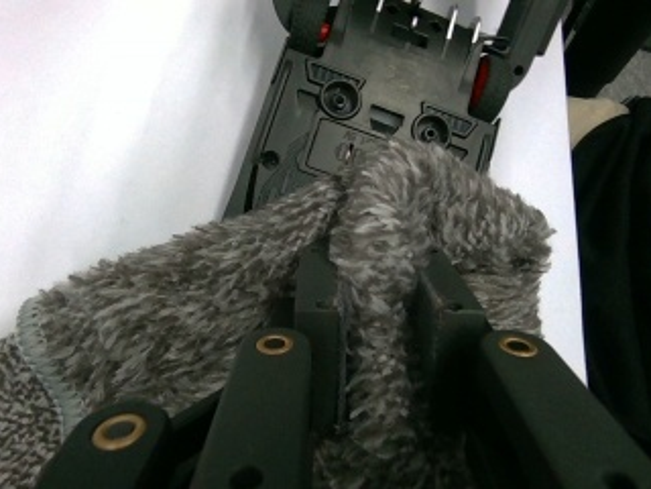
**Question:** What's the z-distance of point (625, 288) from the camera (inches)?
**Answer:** Estimated at 9.3 inches.

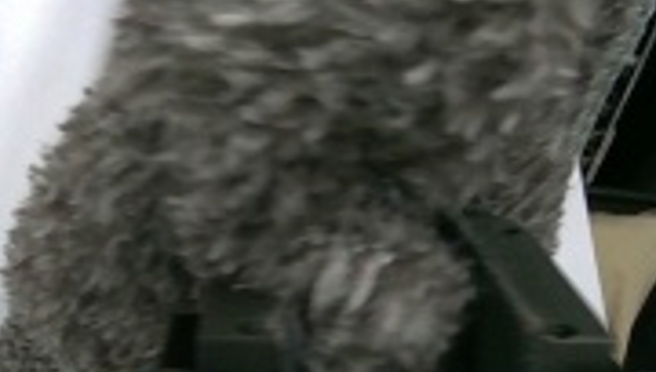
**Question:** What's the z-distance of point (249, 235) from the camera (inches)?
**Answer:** Estimated at 3.7 inches.

